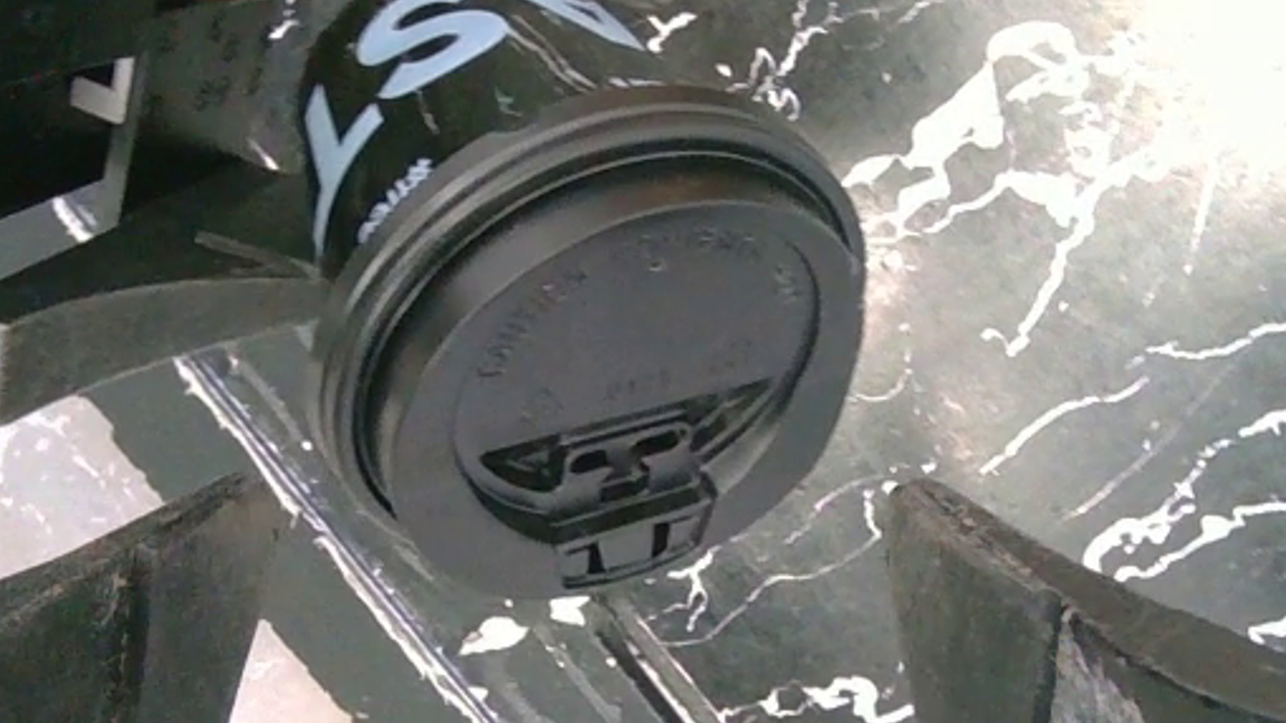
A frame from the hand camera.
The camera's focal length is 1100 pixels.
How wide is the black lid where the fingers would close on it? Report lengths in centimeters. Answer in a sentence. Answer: To grasp the black lid, the gripper must open about 8.0 cm.
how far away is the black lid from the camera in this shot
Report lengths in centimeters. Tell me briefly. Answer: The depth at the black lid is 15.2 cm.
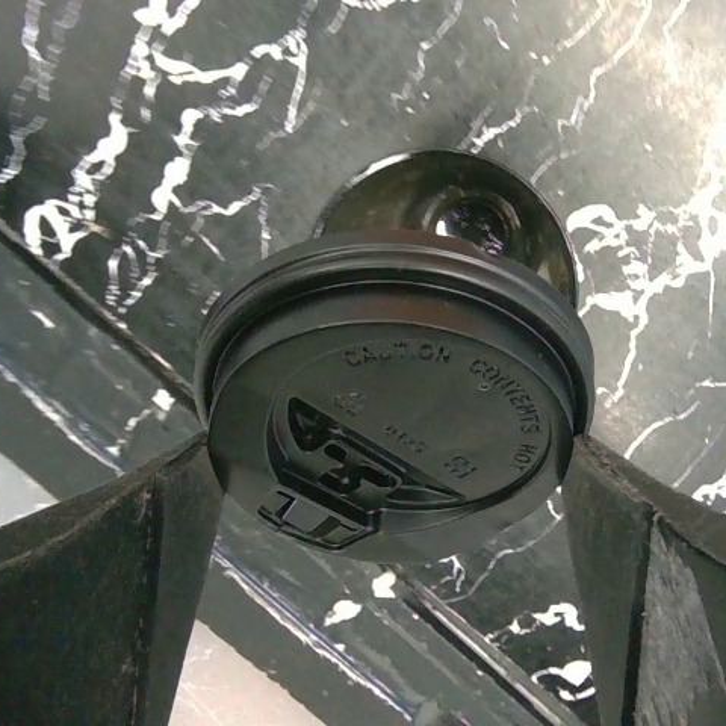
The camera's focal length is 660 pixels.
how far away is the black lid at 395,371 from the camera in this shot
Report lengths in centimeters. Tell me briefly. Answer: The depth at the black lid at 395,371 is 12.4 cm.
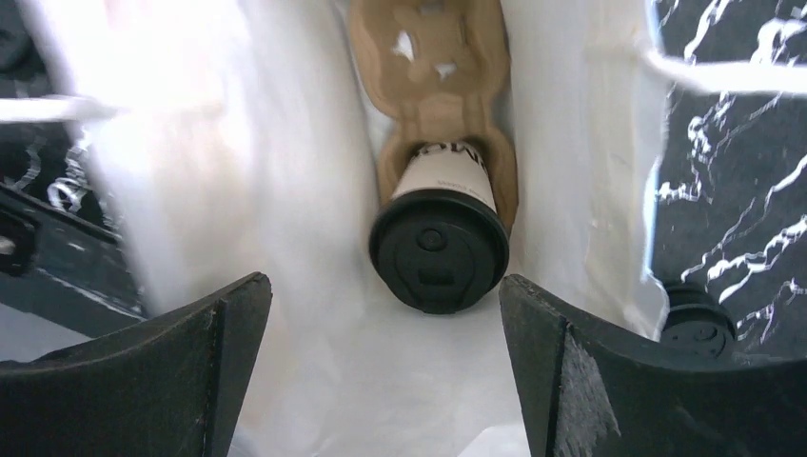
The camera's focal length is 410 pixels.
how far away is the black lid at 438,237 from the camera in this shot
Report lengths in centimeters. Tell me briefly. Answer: The depth at the black lid at 438,237 is 24.4 cm.
